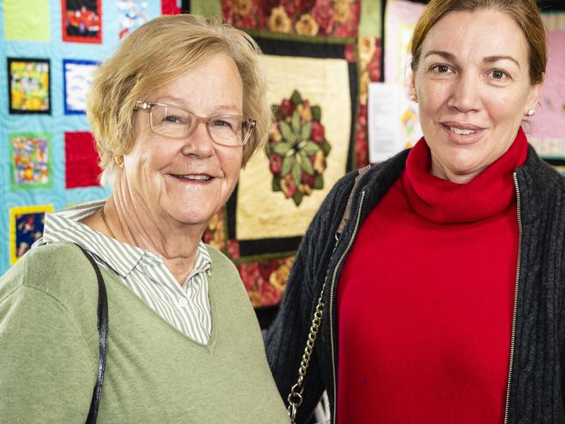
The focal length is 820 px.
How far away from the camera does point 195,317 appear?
1344 millimetres

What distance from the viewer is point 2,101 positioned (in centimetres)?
247

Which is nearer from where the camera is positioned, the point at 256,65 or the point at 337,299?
the point at 256,65

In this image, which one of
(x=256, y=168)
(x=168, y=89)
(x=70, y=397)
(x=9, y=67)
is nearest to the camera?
(x=70, y=397)

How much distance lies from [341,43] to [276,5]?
1.34 feet

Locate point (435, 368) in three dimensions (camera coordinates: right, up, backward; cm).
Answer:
(28, -29, -153)

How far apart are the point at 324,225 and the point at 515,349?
0.52 metres

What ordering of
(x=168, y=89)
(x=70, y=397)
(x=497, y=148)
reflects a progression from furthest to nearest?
(x=497, y=148) → (x=168, y=89) → (x=70, y=397)

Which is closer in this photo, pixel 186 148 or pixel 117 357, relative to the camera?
pixel 117 357

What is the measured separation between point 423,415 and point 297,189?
6.96ft

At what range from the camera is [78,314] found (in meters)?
1.09

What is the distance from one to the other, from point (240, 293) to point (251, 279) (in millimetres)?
1856

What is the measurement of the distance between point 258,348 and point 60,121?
1.47 metres

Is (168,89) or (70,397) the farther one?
(168,89)

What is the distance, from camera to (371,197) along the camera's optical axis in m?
1.75

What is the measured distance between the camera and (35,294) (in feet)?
3.48

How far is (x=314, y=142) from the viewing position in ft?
11.9

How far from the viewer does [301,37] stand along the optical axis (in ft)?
11.6

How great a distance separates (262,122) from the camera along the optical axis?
4.86 ft

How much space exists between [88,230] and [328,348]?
679mm

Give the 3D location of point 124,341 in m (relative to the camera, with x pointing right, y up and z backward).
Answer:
(-0.22, -0.18, -1.13)

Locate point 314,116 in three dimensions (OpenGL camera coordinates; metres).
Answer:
(0.14, 0.42, -3.62)

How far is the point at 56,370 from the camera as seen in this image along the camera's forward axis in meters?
1.03
